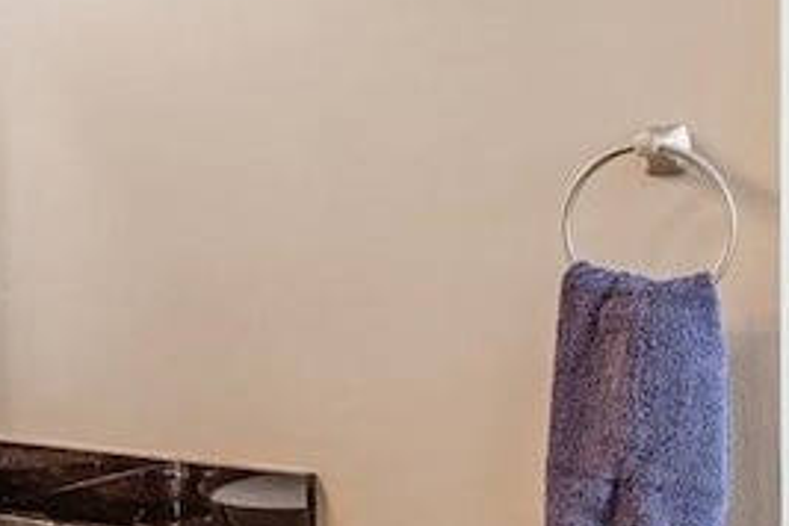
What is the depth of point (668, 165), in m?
1.30
